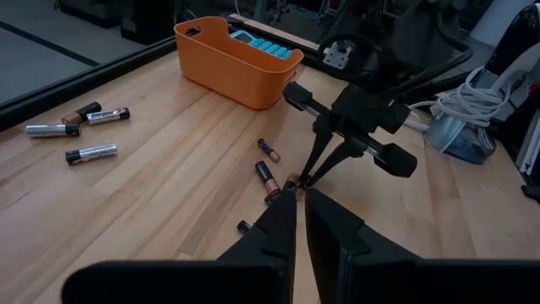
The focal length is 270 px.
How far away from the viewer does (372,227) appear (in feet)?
1.099

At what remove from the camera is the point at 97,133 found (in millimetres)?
339

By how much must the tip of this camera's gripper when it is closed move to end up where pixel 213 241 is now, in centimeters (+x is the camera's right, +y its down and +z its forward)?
(-6.8, 6.8, 16.3)

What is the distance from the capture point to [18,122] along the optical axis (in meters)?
0.321

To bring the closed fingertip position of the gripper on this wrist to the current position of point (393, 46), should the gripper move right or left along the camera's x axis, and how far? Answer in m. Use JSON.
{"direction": "right", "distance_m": 0.104}

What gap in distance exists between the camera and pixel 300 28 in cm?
336.8

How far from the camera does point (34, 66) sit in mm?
1759

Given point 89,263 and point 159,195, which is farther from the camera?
point 159,195

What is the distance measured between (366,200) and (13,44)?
2589 mm

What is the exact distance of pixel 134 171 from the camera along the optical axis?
0.311m

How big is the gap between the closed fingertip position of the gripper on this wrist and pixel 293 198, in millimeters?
14

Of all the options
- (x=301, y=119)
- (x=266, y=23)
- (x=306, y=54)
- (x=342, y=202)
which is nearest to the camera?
(x=342, y=202)

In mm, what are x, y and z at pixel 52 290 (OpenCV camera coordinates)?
(-170, 106, 210)

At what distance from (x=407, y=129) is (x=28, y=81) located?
2.094m

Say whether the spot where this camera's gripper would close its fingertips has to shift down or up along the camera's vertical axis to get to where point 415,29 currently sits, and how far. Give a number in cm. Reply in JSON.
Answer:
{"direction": "up", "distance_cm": 13.5}

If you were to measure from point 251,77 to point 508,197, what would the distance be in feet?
1.536

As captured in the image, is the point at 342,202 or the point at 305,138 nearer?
the point at 342,202

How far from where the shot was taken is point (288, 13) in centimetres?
366.4

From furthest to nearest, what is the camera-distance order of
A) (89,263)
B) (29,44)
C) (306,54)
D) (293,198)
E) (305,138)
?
(29,44) → (306,54) → (305,138) → (89,263) → (293,198)

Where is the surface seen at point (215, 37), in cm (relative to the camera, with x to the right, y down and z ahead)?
(-11.1, -23.1, 54.0)

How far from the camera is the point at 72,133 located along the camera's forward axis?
0.322 m

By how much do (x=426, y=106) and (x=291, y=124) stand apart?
349 millimetres

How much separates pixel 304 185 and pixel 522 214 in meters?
0.366

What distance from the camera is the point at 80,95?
384 millimetres

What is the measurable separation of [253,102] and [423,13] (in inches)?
10.47

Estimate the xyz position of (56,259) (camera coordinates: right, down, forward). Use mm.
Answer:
(-180, 88, 226)

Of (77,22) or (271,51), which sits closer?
(271,51)
